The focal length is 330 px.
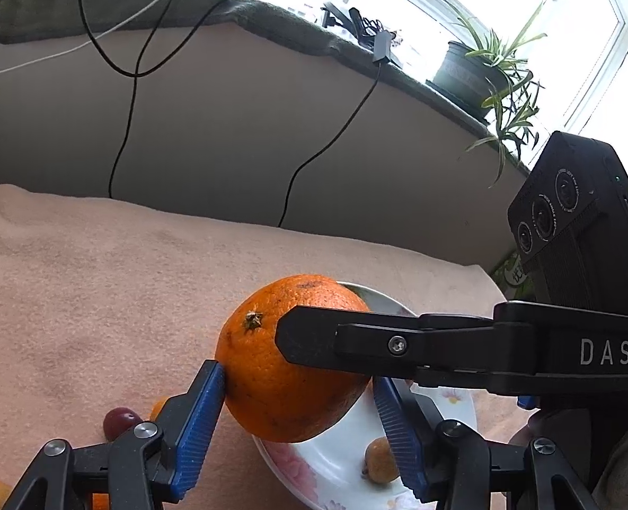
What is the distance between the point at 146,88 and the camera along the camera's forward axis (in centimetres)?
28.9

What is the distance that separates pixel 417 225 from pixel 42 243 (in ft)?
1.86

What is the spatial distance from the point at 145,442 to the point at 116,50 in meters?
0.36

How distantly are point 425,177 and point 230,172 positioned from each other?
313 millimetres

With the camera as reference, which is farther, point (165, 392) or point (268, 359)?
point (165, 392)

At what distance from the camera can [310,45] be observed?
0.32 metres

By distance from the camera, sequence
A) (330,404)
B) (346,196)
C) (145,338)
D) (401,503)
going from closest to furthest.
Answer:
1. (330,404)
2. (401,503)
3. (145,338)
4. (346,196)

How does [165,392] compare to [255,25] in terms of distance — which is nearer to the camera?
[165,392]

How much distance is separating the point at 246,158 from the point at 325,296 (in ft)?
1.04

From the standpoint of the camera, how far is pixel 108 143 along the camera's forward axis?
0.31m

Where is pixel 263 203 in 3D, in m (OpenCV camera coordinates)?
(-0.070, -0.073, 0.446)

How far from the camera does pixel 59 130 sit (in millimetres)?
275

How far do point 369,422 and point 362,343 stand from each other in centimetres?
14.9

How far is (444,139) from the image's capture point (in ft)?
1.53

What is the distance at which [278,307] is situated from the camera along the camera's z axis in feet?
0.37

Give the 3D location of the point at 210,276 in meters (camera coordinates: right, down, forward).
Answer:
(-0.076, 0.015, 0.233)

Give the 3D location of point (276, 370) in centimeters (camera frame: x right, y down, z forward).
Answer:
(-1.2, 3.7, 9.9)

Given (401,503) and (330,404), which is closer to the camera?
(330,404)

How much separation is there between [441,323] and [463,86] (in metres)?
0.56

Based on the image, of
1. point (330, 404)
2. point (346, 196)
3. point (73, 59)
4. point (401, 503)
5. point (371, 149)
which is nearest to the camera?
point (330, 404)

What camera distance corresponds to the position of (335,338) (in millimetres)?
88

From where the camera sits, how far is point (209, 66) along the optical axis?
29.9cm

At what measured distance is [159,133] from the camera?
0.33m
